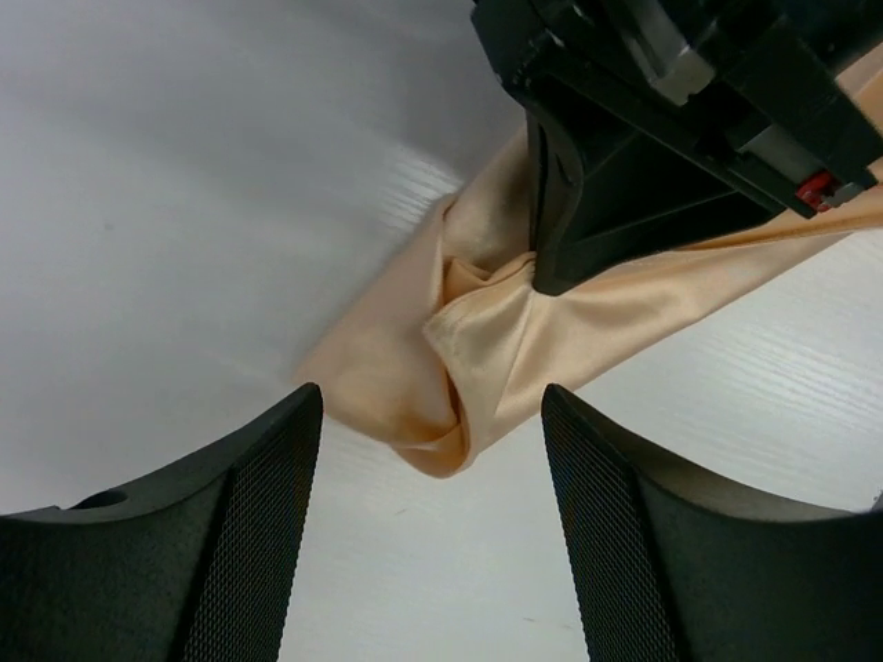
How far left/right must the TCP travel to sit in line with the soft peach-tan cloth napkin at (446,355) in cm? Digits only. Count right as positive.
0.5

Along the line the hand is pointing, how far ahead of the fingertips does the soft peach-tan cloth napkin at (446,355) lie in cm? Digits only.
2.6

